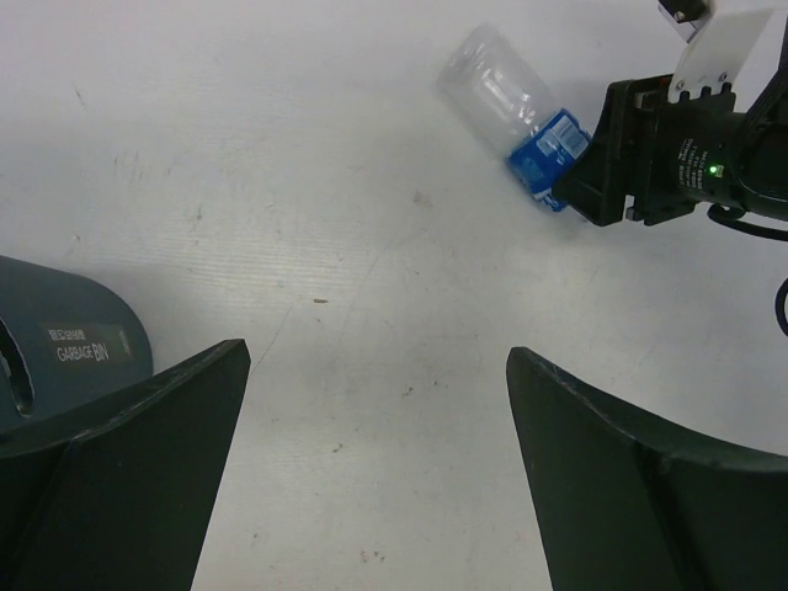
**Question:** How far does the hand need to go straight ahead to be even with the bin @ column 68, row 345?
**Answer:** 5.5 cm.

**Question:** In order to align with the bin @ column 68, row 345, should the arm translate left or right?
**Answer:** Left.

